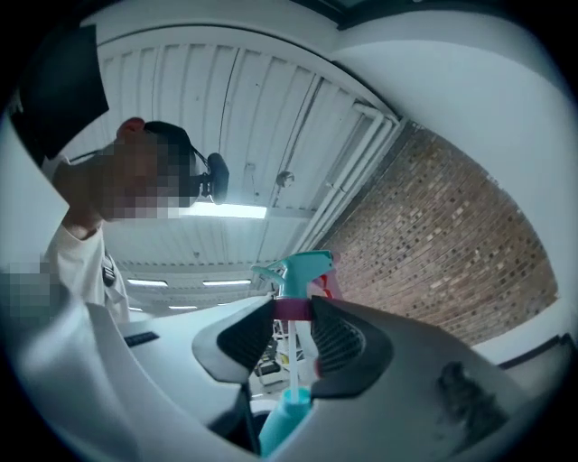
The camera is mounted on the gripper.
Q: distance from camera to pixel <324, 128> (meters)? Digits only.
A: 1.407
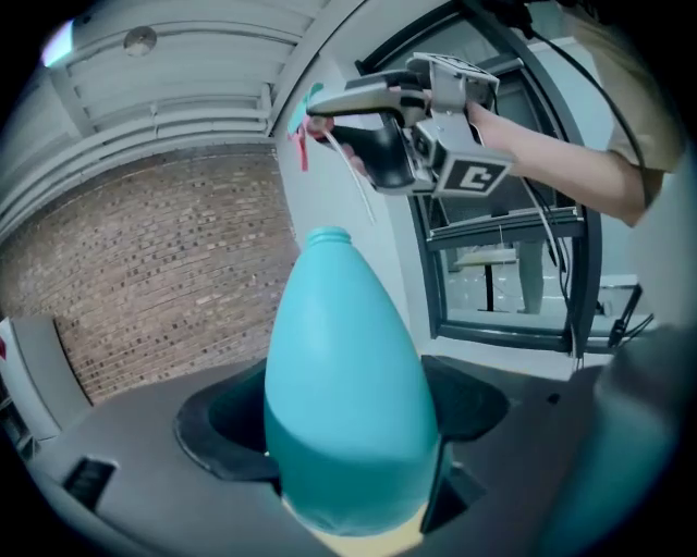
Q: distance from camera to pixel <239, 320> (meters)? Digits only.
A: 1.334
